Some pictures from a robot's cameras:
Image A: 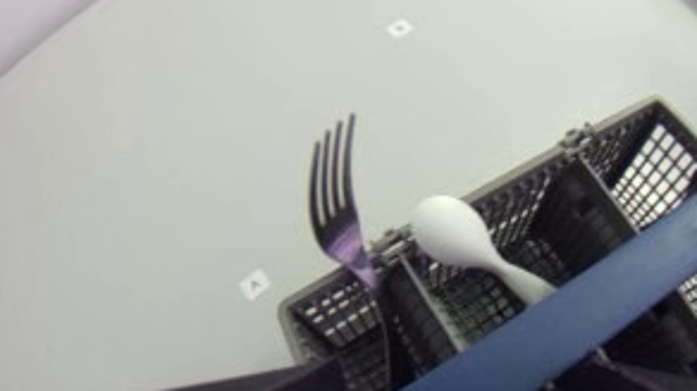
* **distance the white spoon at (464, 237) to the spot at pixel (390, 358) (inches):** 3
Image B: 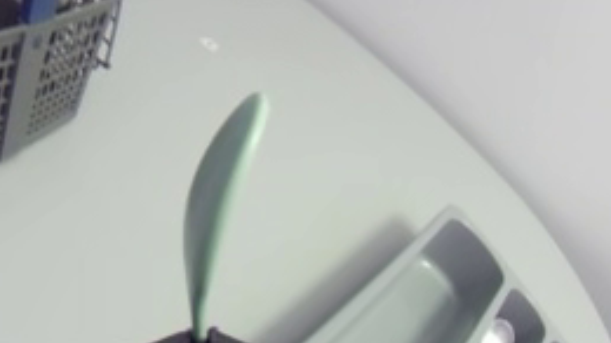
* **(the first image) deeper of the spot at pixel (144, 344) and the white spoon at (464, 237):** spot at pixel (144, 344)
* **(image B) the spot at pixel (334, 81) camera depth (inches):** 25
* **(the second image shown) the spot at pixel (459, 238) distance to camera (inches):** 18
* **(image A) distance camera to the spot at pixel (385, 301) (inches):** 9
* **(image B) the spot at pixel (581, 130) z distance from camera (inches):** 26
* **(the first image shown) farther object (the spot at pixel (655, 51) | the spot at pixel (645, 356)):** spot at pixel (655, 51)
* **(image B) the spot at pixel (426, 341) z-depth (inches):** 17
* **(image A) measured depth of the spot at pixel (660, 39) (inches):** 16
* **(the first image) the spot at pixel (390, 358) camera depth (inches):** 10
